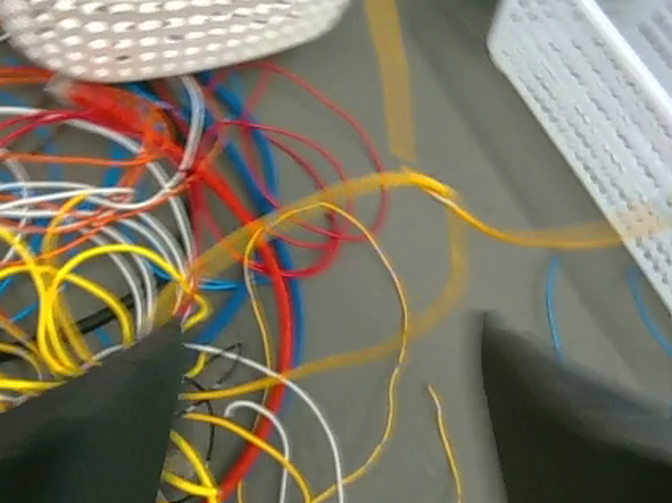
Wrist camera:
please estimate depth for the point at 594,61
Approximately 15.4 inches.
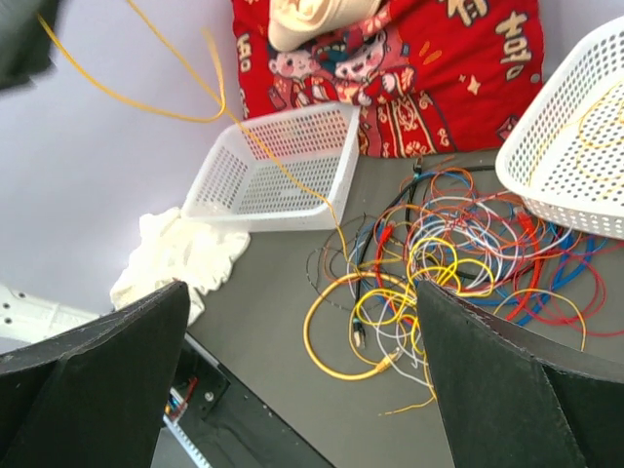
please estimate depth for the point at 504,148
Approximately 20.3 inches.
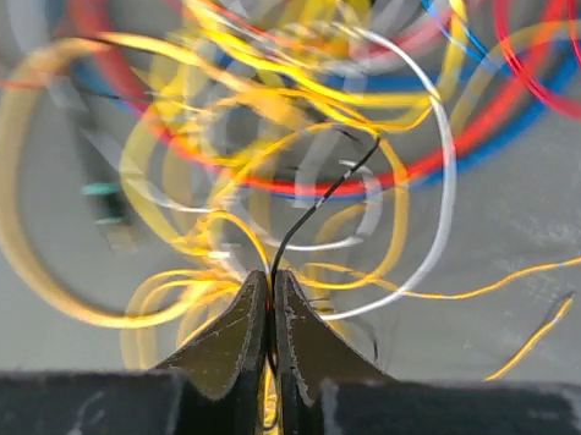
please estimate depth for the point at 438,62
Approximately 8.2 inches.
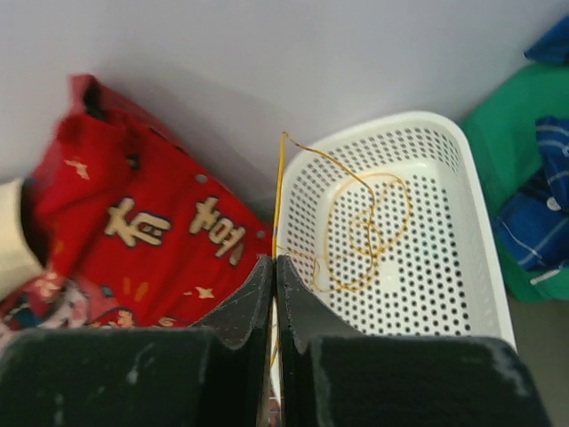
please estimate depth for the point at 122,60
Approximately 13.8 inches.
